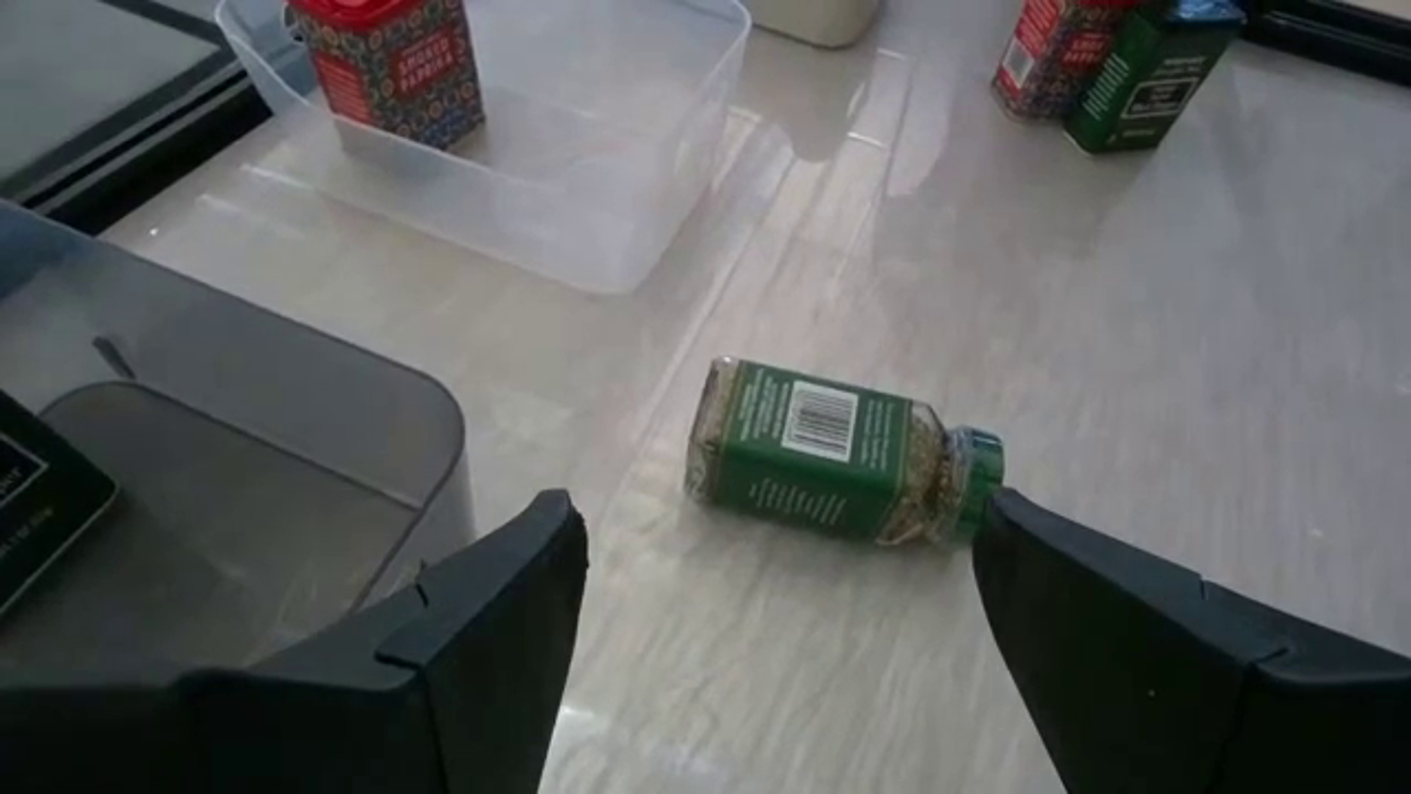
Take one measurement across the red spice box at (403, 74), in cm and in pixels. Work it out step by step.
True size ≈ 7.2 cm
Edge pixels: (320, 74), (477, 74)
Size in pixels = 477 − 320 = 157 px
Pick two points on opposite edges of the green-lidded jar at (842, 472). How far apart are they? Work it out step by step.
True size ≈ 5.2 cm
Edge pixels: (829, 531), (862, 390)
Size in pixels = √((862 − 829)² + (531 − 390)²) = 145 px
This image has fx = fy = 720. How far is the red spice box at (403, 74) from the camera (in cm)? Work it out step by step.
Distance from the camera = focal length × true size / size in pixels = 720 × 7.2 / 157 = 33.0 cm
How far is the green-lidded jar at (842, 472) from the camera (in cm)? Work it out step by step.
Distance from the camera = focal length × true size / size in pixels = 720 × 5.2 / 145 = 25.8 cm
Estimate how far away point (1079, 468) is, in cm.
29.9
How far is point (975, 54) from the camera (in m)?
0.486
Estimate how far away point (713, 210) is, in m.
0.369
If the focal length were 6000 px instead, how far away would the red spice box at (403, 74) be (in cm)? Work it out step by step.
Distance from the camera = focal length × true size / size in pixels = 6000 × 7.2 / 157 = 275.2 cm
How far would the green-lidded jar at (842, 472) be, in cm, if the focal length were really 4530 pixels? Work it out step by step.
Distance from the camera = focal length × true size / size in pixels = 4530 × 5.2 / 145 = 162.5 cm
